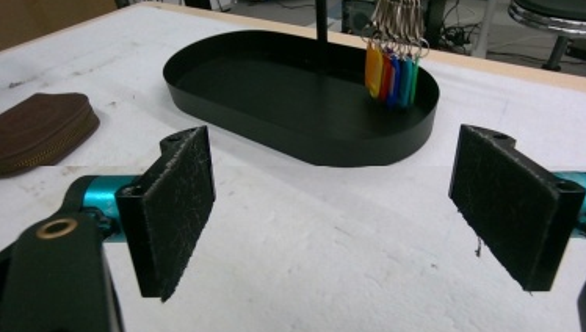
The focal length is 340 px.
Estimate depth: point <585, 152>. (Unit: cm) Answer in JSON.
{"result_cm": 25.7}
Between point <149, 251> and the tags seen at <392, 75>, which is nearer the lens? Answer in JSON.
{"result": "point <149, 251>"}
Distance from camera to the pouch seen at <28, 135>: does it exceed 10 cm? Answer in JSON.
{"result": true}
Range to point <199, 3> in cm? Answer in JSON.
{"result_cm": 143.4}
